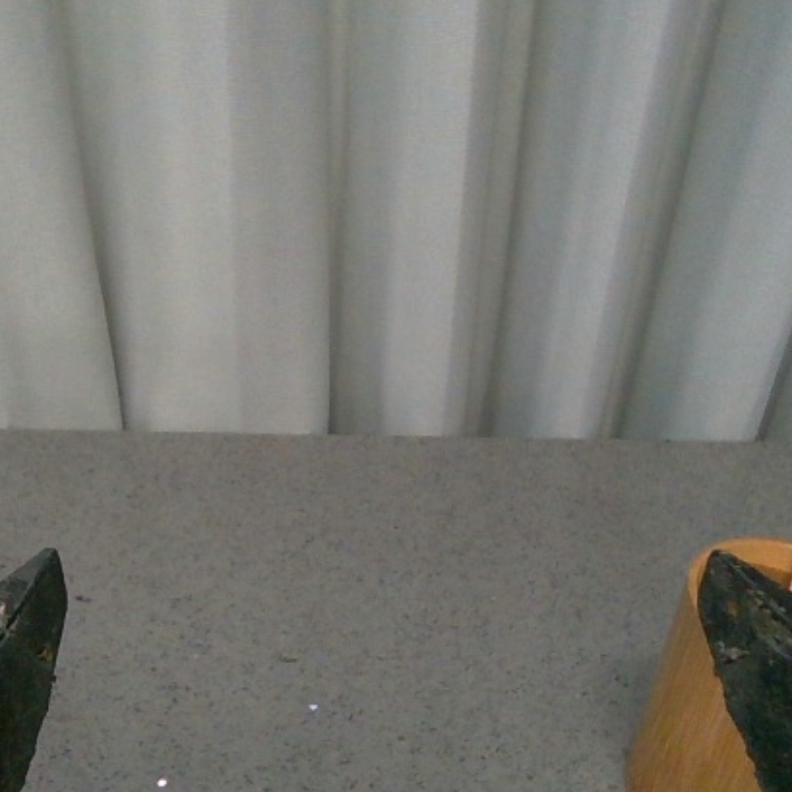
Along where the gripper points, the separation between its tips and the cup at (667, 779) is 5.2 in.
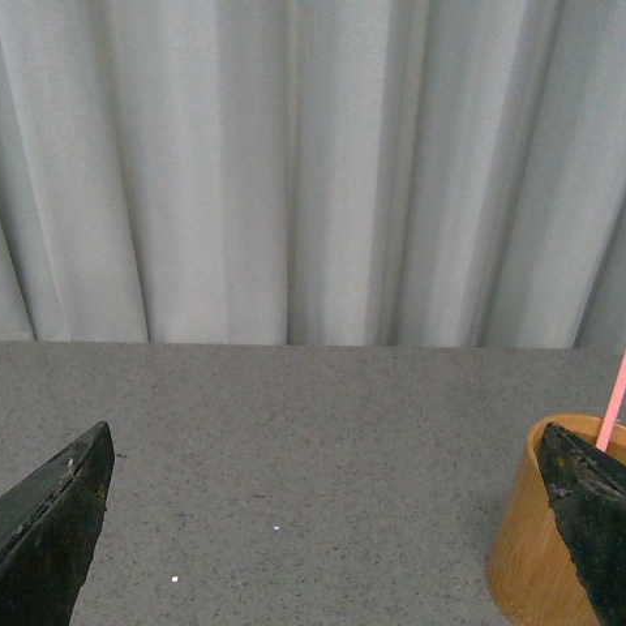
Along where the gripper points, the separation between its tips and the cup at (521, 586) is 5.0 in.
